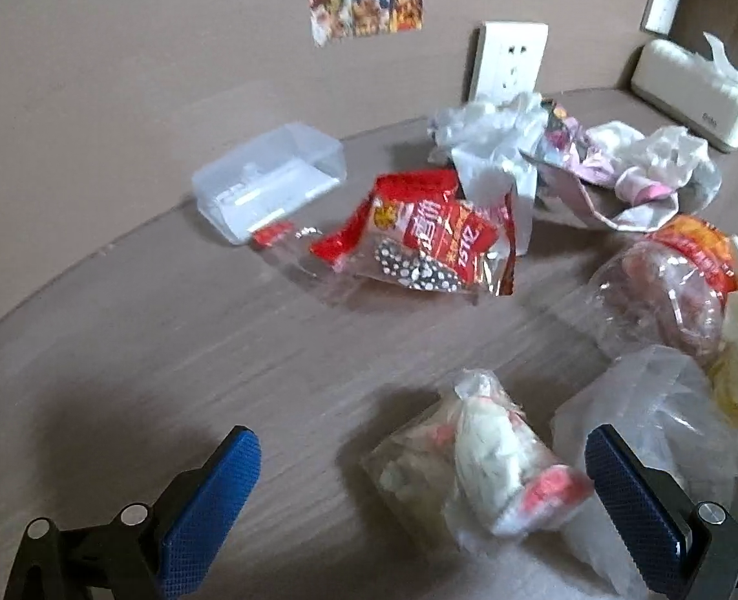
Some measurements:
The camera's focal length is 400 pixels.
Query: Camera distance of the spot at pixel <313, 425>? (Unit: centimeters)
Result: Approx. 15.5 cm
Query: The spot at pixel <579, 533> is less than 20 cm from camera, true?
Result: Yes
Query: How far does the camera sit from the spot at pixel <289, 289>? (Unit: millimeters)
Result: Approx. 198 mm
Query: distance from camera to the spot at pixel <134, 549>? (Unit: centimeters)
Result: Approx. 5.5 cm
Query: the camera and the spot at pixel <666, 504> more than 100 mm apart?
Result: No
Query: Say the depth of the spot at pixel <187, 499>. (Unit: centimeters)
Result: Approx. 7.3 cm
